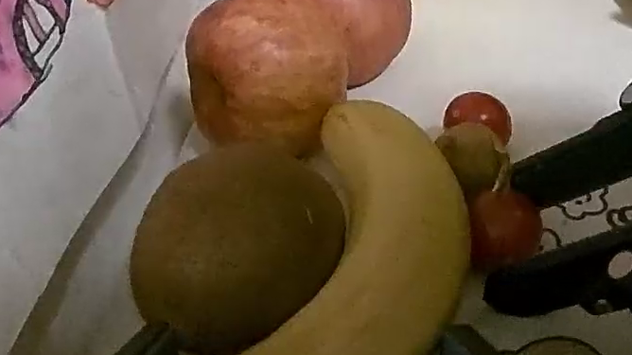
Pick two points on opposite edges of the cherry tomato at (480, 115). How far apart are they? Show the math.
Physical span ≈ 2.3 cm
Edge pixels: (449, 105), (511, 125)
Apparent span = √((511 - 449)² + (125 - 105)²) = 65 px
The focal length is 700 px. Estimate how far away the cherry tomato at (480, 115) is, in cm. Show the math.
Distance from the camera = focal length · physical span / apparent span = 700 · 2.3 / 65 = 24.8 cm
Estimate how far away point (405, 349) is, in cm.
15.5
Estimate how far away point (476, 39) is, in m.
0.341
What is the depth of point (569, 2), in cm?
36.5
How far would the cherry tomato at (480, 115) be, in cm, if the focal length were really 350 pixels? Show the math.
Distance from the camera = focal length · physical span / apparent span = 350 · 2.3 / 65 = 12.4 cm
